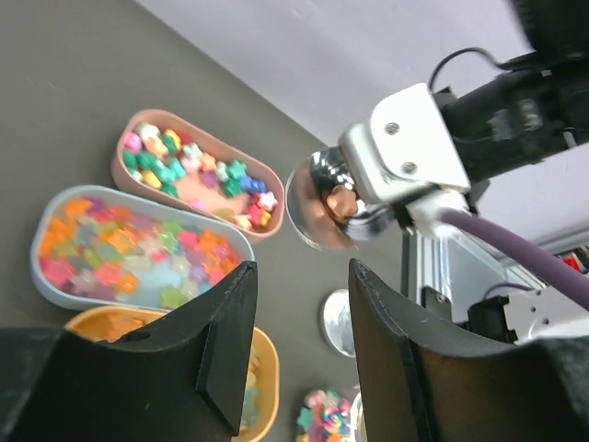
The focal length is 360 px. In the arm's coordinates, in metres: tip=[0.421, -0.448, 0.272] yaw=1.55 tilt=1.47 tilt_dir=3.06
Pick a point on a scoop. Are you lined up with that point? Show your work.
Scoop: at (332, 220)
Spot straight below the gripper: (151, 367)
Gap right in the picture ≈ 0.040 m
Gap up in the picture ≈ 0.053 m
Picture right, in the arm's axes = (cos(yaw), sin(yaw)) = (cos(1.55), sin(1.55)) = (0.021, 1.000)
Picture up, in the arm's axes = (-sin(yaw), cos(yaw)) = (-1.000, 0.021)
Move = gap right * picture right + gap up * picture up = 0.040 * (0.021, 1.000) + 0.053 * (-1.000, 0.021) = (-0.052, 0.041) m
Goal = tip + move = (0.421, -0.448) + (-0.052, 0.041) = (0.369, -0.407) m
Distance to move = sqrt((-0.052)^2 + 0.041^2) = 0.066 m
Lined up (within 0.02 m)? 0.066 >= 0.02, so no
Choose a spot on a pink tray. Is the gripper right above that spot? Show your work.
Pink tray: at (190, 189)
Spot straight below the gripper: (151, 367)
Gap right in the picture ≈ -0.003 m
Gap up in the picture ≈ 0.191 m
Picture right, in the arm's axes = (cos(yaw), sin(yaw)) = (cos(1.55), sin(1.55)) = (0.021, 1.000)
Picture up, in the arm's axes = (-sin(yaw), cos(yaw)) = (-1.000, 0.021)
Move = gap right * picture right + gap up * picture up = -0.003 * (0.021, 1.000) + 0.191 * (-1.000, 0.021) = (-0.191, 0.001) m
Goal = tip + move = (0.421, -0.448) + (-0.191, 0.001) = (0.230, -0.447) m
Distance to move = sqrt((-0.191)^2 + 0.001^2) = 0.191 m
Lined up (within 0.02 m)? 0.191 >= 0.02, so no
